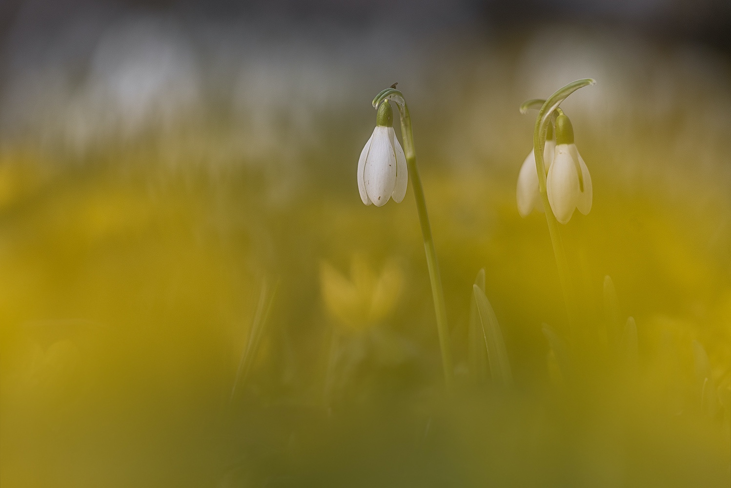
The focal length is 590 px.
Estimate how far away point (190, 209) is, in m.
0.22
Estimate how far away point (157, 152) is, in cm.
23.1
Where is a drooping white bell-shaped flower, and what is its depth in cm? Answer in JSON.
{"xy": [568, 175], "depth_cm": 16.8}
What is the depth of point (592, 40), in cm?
23.1
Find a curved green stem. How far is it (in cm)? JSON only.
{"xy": [423, 223], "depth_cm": 17.2}
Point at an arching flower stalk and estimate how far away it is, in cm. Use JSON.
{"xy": [393, 185], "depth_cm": 16.6}
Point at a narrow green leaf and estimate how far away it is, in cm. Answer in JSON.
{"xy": [255, 332], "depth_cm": 15.5}
